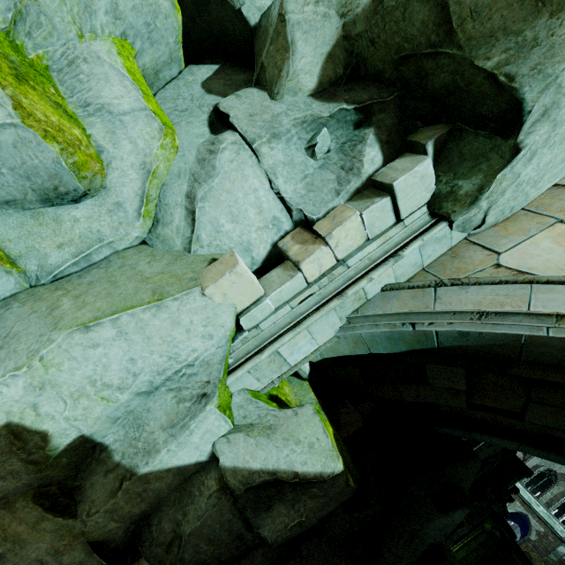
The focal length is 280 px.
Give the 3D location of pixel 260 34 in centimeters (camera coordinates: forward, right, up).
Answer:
(378, -29, 332)

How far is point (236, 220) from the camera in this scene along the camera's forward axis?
3355mm

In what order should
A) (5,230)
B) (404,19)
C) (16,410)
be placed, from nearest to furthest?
(16,410) < (404,19) < (5,230)

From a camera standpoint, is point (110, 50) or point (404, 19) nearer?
point (404, 19)

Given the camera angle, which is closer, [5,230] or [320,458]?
[320,458]

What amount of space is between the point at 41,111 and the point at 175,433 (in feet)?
11.2

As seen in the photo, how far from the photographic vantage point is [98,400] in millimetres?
2691

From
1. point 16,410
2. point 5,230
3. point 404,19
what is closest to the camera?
point 16,410

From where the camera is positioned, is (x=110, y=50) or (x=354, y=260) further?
(x=110, y=50)

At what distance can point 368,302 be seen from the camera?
3293 millimetres

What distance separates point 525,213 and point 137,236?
15.1ft

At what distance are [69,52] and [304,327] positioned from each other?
4.20 metres

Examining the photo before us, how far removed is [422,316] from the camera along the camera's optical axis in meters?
2.95

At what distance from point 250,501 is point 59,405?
79.2 inches

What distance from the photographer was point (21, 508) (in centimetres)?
257

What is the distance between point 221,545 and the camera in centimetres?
279

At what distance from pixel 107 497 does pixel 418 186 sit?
441 cm

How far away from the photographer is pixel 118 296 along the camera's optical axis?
2.75m

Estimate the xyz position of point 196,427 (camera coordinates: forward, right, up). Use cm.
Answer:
(282, -86, -145)

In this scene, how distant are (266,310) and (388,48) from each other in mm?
2966

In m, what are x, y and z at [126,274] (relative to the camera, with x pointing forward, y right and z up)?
(3.08, -1.70, 0.09)

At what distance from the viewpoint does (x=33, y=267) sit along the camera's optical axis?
10.2ft

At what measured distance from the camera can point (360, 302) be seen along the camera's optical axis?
3264mm
